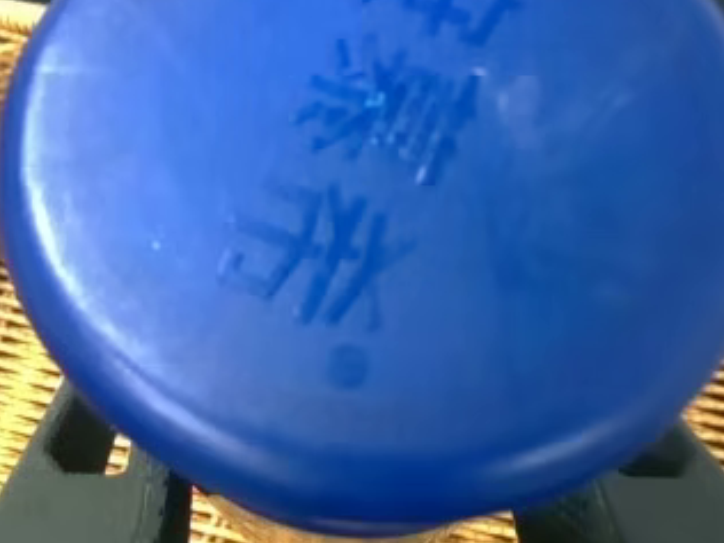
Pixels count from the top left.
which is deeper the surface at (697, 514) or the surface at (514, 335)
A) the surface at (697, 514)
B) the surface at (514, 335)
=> A)
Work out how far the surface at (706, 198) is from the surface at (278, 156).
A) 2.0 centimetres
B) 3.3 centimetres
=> B)
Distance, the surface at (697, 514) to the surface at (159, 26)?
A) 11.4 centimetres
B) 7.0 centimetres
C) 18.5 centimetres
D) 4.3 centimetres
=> B)
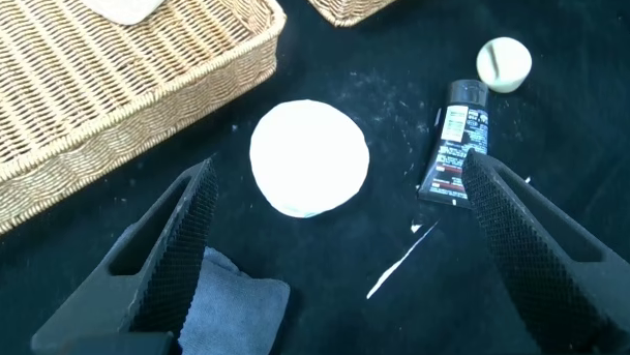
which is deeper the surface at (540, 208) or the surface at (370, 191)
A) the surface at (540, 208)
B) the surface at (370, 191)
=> B)
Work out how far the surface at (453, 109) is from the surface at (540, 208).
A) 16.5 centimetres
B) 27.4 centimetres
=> B)
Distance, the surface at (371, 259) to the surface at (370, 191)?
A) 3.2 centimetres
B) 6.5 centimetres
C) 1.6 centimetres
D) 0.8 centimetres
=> B)
